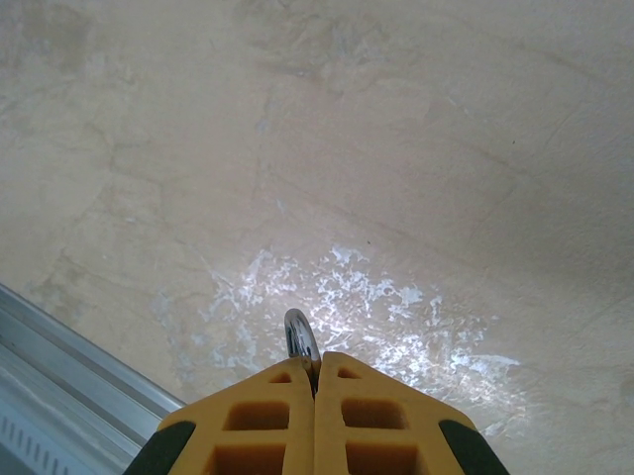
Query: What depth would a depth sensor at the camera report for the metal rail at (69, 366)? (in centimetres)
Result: About 28.9 centimeters
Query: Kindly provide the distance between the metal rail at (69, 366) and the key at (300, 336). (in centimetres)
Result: About 27.6 centimeters
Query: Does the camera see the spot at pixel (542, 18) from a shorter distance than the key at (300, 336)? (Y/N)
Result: N
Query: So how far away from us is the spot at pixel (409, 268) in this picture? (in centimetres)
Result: About 18.6 centimeters
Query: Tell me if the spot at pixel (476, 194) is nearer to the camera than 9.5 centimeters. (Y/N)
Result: N
